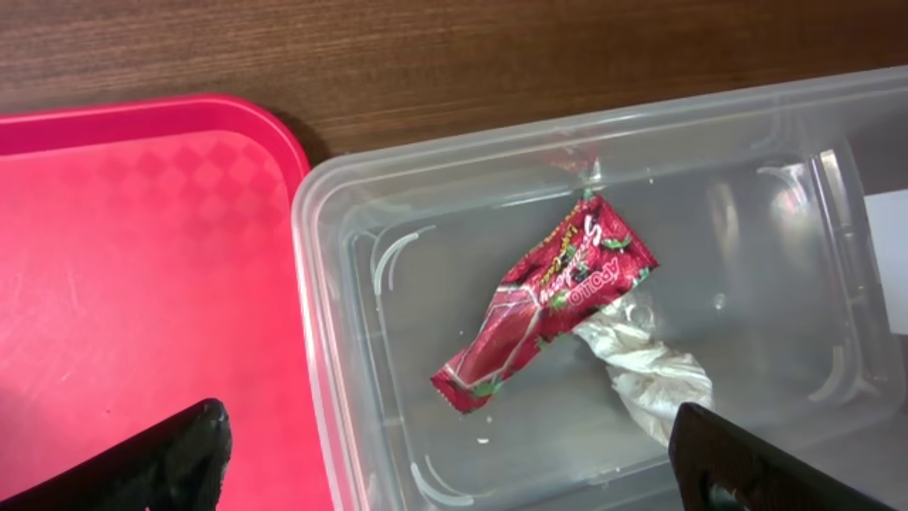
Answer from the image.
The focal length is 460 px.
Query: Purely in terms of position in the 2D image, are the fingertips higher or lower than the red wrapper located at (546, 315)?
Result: The fingertips are lower in the 2D image.
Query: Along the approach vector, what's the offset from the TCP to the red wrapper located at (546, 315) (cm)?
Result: Roughly 13.4cm.
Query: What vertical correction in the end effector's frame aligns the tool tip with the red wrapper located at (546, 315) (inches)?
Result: The gripper should go 2.3in down.
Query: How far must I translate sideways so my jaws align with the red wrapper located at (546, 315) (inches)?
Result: Just about 2.0in right.
